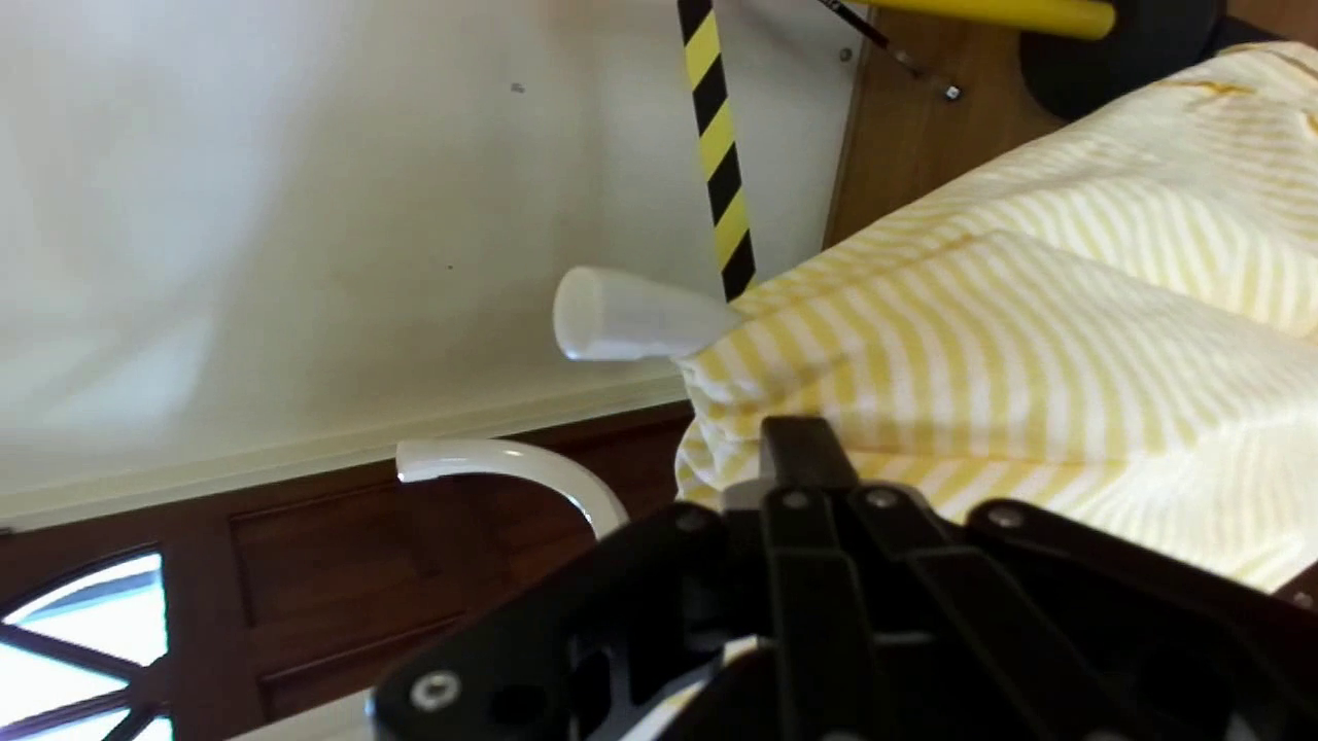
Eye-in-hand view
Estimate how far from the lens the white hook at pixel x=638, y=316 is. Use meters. Approx. 0.151 m.
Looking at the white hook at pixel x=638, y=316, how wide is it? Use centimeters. Approx. 1.6 cm.
